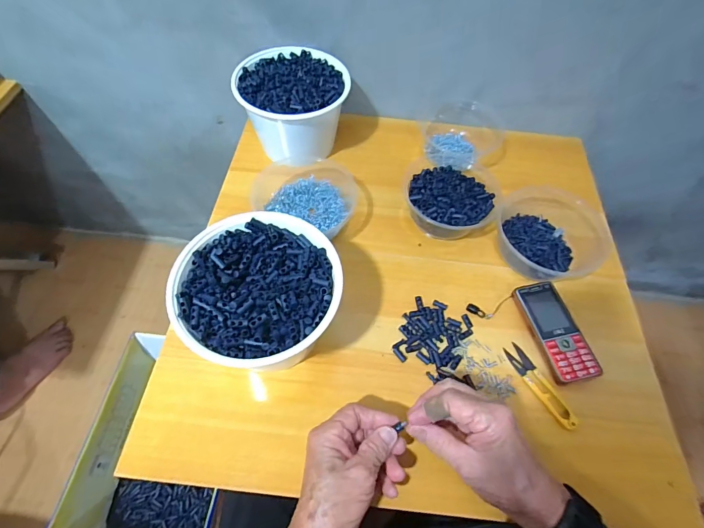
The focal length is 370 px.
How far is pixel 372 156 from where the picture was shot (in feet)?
2.08

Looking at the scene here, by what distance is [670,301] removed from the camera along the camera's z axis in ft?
3.63

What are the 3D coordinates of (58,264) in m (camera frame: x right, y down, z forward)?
(-0.830, 0.001, 1.052)

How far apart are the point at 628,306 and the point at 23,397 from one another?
48.44 inches

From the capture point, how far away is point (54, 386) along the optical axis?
2.943 feet

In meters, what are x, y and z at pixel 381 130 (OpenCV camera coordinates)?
(0.053, -0.237, 0.664)

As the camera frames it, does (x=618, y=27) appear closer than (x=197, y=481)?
No

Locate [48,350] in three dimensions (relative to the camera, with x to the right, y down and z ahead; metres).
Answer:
(-0.762, 0.217, 0.934)

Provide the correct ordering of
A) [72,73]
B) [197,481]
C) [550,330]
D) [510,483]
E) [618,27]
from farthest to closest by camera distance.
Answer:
[72,73], [618,27], [550,330], [197,481], [510,483]

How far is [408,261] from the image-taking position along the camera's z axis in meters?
0.52

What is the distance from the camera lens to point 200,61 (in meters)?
0.62

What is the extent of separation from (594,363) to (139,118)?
0.88 metres

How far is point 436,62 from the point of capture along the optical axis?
601mm

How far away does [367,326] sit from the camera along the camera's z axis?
1.547 feet

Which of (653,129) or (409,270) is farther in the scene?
(653,129)

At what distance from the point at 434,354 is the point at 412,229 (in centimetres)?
19.3

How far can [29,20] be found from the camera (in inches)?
23.91

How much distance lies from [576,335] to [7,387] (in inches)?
46.64

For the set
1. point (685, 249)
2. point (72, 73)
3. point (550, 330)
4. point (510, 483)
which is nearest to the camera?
point (510, 483)

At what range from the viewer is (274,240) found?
414mm

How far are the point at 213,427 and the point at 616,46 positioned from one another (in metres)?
0.77

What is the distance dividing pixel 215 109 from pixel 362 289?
45.9 cm

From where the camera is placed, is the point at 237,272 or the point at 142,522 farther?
the point at 142,522
